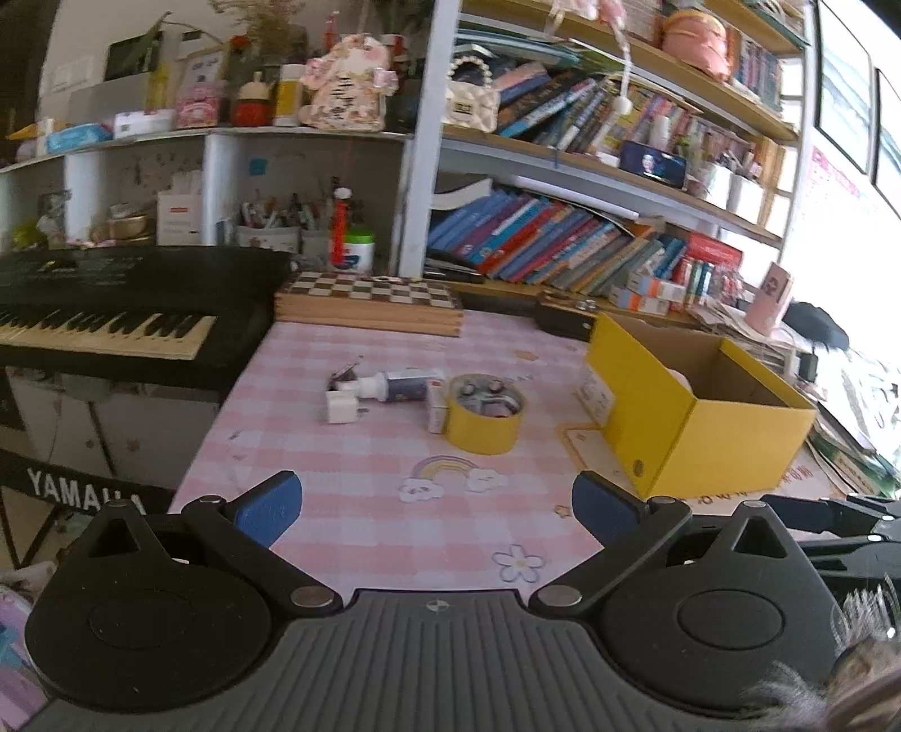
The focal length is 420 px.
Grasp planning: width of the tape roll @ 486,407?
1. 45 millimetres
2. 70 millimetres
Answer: 2. 70 millimetres
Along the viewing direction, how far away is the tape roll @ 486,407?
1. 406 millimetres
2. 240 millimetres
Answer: 1. 406 millimetres
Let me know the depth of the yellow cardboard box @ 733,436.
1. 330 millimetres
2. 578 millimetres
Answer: 1. 330 millimetres
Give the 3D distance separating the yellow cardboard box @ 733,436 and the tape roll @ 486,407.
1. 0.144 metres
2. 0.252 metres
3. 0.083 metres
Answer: 2. 0.252 metres
